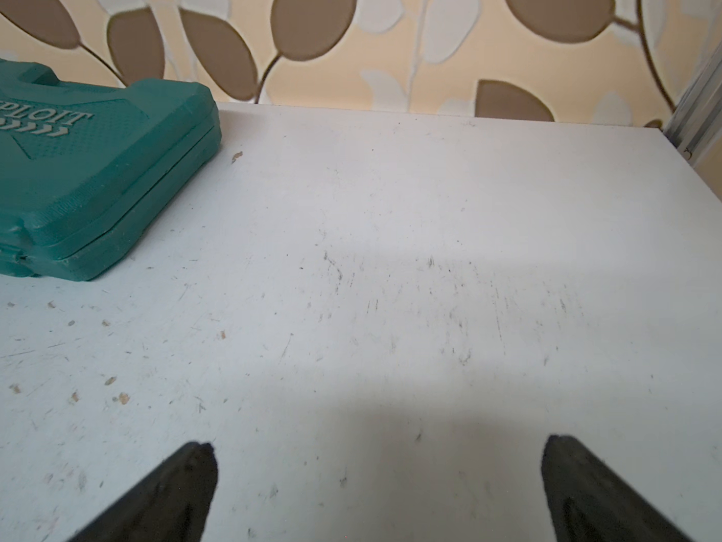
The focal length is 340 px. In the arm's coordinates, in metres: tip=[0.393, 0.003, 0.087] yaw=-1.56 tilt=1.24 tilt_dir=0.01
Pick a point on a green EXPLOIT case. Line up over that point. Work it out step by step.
Green EXPLOIT case: pixel (34, 168)
Spot straight below the gripper: (371, 524)
Error right in the picture ≈ -0.224 m
Error up in the picture ≈ 0.166 m
Picture right, in the arm's axes = (cos(yaw), sin(yaw)) = (cos(-1.56), sin(-1.56)) = (0.011, -1.000)
Picture up, in the arm's axes = (-sin(yaw), cos(yaw)) = (1.000, 0.011)
Move = error right × picture right + error up × picture up = -0.224 × (0.011, -1.000) + 0.166 × (1.000, 0.011) = (0.164, 0.226) m
Target = tip + move = (0.393, 0.003) + (0.164, 0.226) = (0.557, 0.229) m
Length of the move = √(0.164² + 0.226²) = 0.279 m
Already lined up (within 0.02 m)? 0.279 ≥ 0.02, so no
